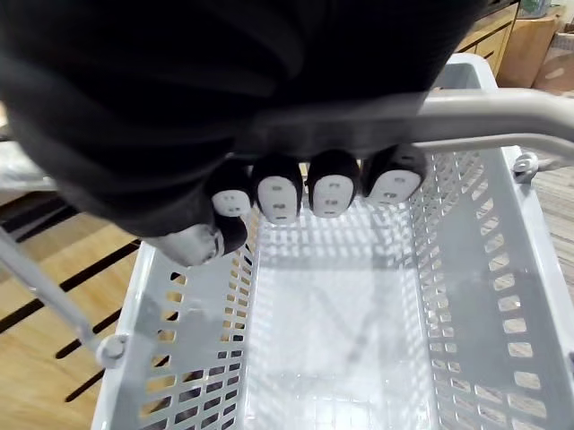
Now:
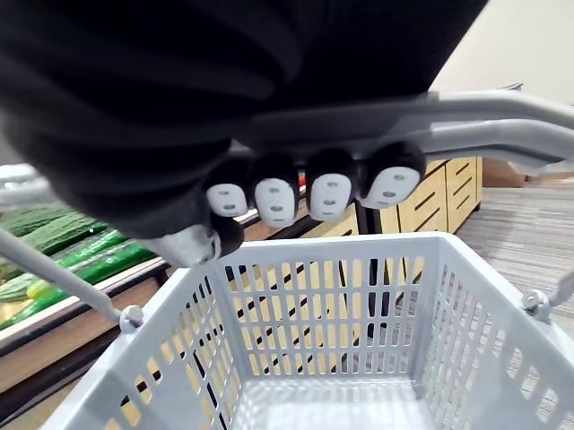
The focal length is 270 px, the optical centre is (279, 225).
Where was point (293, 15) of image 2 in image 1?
on the gripper
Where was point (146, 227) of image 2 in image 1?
on the gripper
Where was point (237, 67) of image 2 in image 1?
on the gripper
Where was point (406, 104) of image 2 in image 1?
on the gripper
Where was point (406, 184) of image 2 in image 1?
on the gripper
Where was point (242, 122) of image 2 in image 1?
on the gripper
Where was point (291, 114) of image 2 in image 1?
on the gripper
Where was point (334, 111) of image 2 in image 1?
on the gripper
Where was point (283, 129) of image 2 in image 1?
on the gripper
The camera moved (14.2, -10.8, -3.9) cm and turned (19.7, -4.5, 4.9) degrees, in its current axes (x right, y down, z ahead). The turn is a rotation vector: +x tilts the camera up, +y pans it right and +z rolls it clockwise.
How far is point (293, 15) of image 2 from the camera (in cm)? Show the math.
Same point in image 1: it moves with the camera, so can't triangulate
Estimated depth ~ 4.9 cm
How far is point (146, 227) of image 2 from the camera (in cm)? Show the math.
Same point in image 1: it moves with the camera, so can't triangulate
Estimated depth ~ 7.1 cm
